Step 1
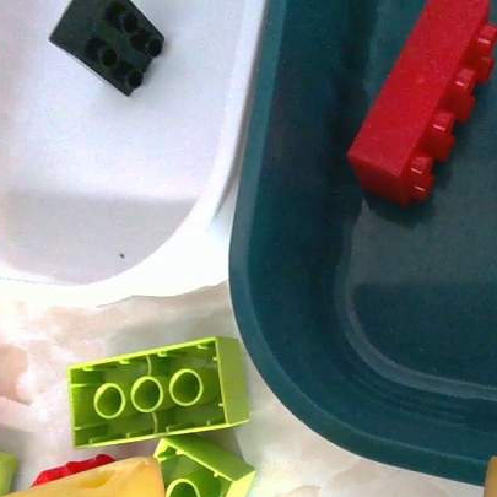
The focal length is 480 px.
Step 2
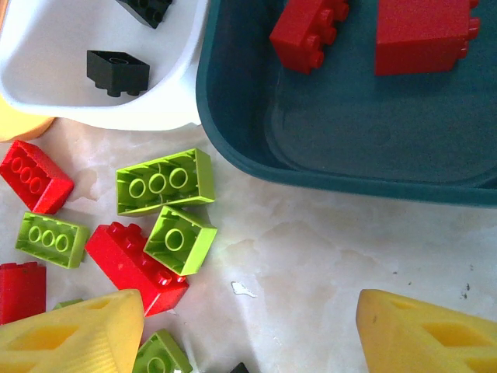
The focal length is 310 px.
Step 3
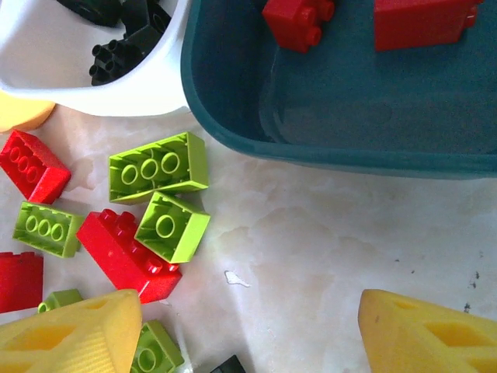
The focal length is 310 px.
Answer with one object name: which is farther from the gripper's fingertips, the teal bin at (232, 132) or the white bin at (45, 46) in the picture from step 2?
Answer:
white bin
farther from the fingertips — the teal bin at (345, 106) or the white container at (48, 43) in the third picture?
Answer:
white container
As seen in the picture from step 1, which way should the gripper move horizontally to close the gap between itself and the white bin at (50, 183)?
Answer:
left
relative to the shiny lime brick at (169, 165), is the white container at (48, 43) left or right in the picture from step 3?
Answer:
left
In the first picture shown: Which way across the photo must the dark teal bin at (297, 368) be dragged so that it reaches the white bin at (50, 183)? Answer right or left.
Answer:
left
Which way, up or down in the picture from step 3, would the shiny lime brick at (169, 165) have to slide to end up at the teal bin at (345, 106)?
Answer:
up
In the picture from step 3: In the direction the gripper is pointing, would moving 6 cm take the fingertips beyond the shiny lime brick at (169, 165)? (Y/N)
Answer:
N
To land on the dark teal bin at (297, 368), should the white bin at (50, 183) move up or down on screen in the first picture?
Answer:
down
